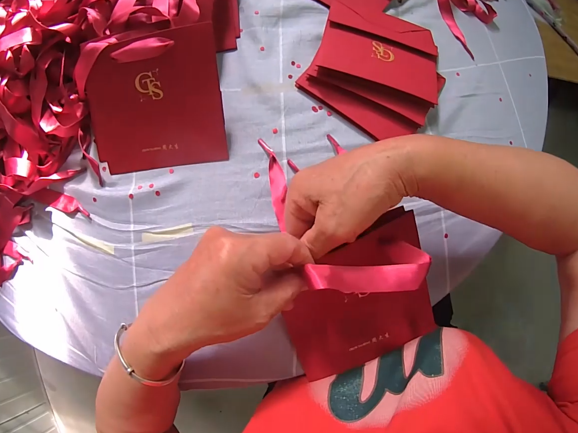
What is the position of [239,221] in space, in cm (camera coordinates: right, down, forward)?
(-4.8, 0.5, 29.4)

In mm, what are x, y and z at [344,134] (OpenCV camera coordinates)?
(57, -84, 305)

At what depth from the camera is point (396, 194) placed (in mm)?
193

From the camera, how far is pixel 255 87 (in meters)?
0.309

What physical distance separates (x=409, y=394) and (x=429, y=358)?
0.043m

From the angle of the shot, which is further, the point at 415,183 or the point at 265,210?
the point at 265,210

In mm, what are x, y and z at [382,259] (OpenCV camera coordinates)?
(76, 36, 242)

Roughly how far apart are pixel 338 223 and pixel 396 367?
0.164m

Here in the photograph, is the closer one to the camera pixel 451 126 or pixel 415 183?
pixel 415 183

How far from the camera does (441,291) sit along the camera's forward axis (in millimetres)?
290

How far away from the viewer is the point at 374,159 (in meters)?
0.189

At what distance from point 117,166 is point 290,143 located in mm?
190

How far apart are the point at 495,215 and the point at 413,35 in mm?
251

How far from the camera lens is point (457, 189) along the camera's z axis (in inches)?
7.31

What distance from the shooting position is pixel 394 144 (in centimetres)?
18.8

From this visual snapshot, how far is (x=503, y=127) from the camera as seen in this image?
316 mm

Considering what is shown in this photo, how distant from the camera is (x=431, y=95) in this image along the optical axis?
0.943ft

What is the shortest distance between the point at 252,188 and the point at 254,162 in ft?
0.086

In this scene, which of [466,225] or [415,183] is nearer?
[415,183]

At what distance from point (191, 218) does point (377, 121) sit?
216 millimetres

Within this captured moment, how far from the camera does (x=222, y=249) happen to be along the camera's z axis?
17.5 cm
